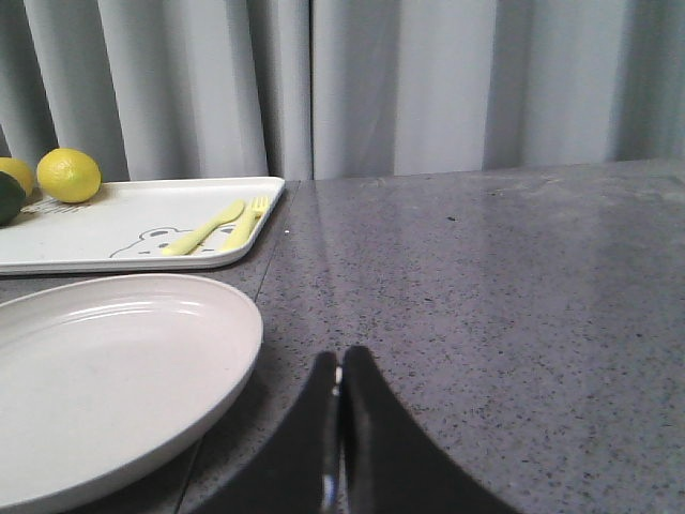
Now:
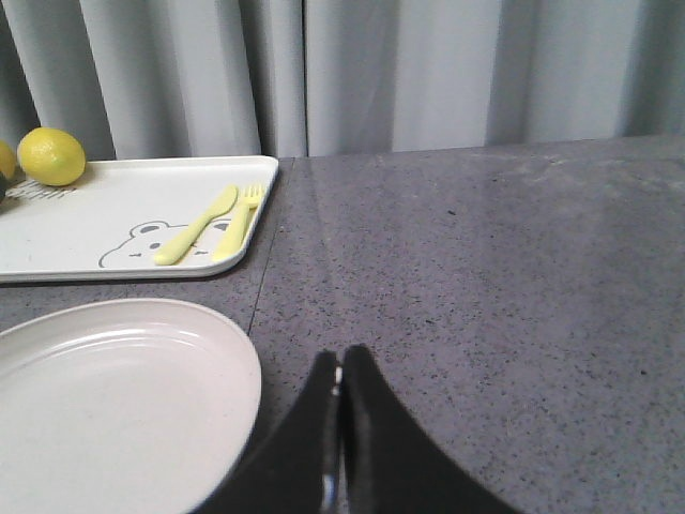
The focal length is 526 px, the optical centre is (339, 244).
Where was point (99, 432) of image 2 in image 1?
[101, 386]
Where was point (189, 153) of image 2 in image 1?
[200, 176]
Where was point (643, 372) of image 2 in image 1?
[639, 334]
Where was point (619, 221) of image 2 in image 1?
[613, 222]
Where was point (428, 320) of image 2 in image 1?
[427, 298]
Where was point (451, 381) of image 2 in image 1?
[449, 344]
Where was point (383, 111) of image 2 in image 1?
[385, 138]
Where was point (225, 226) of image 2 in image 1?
[231, 230]
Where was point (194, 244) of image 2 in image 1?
[201, 244]
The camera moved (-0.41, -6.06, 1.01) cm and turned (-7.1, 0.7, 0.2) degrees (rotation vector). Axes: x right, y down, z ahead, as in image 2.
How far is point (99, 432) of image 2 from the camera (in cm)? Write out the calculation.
In image 1: (101, 386)
Lens distortion: small
Without the rotation = (101, 386) rotated by (7.1, -0.7, -0.2) degrees = (100, 319)
Shift in y = 319 - 432 = -113 px
Pixels from centre = 319 - 244 = 75 px
Depth = (focal length * move down - pixels from centre * move ahead) / shift = (526 * (-6.06) - 75 * 1.01) / (-113) = (-3187.56 - 75.75) / (-113) = -3263.31 / (-113) = 28.9 cm
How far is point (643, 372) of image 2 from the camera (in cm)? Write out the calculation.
In image 1: (639, 334)
Lens distortion: small
Without the rotation = (639, 334) rotated by (7.1, -0.7, -0.2) degrees = (627, 267)
Shift in y = 267 - 372 = -105 px
Pixels from centre = 267 - 244 = 23 px
Depth = (focal length * move down - pixels from centre * move ahead) / shift = (526 * (-6.06) - 23 * 1.01) / (-105) = (-3187.56 - 23.23) / (-105) = -3210.79 / (-105) = 30.6 cm
